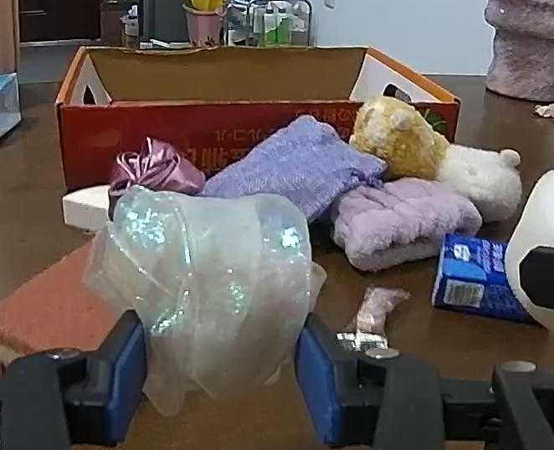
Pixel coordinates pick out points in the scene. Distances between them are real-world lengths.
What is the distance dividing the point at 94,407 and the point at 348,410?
0.043 meters

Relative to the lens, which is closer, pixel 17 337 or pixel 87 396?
pixel 87 396

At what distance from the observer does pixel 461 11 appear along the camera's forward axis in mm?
1340

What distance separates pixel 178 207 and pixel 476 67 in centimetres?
130.0

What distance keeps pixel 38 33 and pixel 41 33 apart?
0.096 feet

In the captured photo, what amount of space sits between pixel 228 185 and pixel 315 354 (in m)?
0.286

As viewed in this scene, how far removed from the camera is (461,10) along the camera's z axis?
134.0 cm

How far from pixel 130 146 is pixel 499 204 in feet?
0.905

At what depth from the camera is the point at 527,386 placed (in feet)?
0.303

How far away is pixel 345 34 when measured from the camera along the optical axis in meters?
1.971

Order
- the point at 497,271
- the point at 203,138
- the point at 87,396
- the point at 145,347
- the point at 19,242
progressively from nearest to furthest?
the point at 87,396 < the point at 145,347 < the point at 497,271 < the point at 19,242 < the point at 203,138

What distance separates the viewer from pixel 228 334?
13.9 cm

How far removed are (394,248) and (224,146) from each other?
165mm

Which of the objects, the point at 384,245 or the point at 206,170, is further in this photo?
the point at 206,170

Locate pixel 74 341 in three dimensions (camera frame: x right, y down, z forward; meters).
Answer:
(-0.088, 0.052, 0.262)

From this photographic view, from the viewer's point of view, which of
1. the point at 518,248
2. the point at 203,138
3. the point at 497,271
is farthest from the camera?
the point at 203,138

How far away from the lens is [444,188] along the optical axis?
0.426 meters

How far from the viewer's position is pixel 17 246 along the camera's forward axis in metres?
0.391

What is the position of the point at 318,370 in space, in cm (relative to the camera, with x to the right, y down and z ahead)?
(0.8, 2.8, 12.1)

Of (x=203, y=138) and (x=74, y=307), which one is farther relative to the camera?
(x=203, y=138)

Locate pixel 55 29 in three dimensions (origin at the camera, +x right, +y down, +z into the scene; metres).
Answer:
(-1.720, -1.516, 4.506)

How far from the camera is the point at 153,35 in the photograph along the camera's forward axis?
3175 millimetres

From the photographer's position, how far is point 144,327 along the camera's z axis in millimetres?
140
